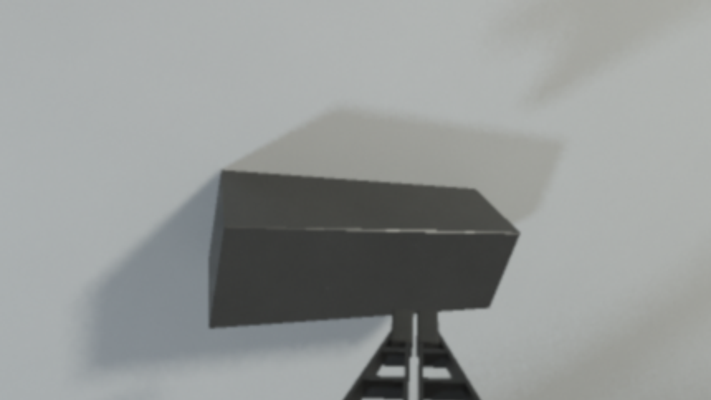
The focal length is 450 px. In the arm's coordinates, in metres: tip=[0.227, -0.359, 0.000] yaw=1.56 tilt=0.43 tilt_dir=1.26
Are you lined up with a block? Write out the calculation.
Block: pixel (349, 248)
Where the gripper would land: (380, 251)
Error right in the picture ≈ -0.014 m
Error up in the picture ≈ 0.006 m
Picture right, in the arm's axes = (cos(yaw), sin(yaw)) = (cos(1.56), sin(1.56)) = (0.011, 1.000)
Picture up, in the arm's axes = (-sin(yaw), cos(yaw)) = (-1.000, 0.011)
Move = error right * picture right + error up * picture up = -0.014 * (0.011, 1.000) + 0.006 * (-1.000, 0.011) = (-0.006, -0.014) m
New position = tip + move = (0.227, -0.359) + (-0.006, -0.014) = (0.221, -0.373) m
Distance to move = sqrt((-0.006)^2 + (-0.014)^2) = 0.015 m
Lined up (within 0.02 m)? 0.015 < 0.02, so yes
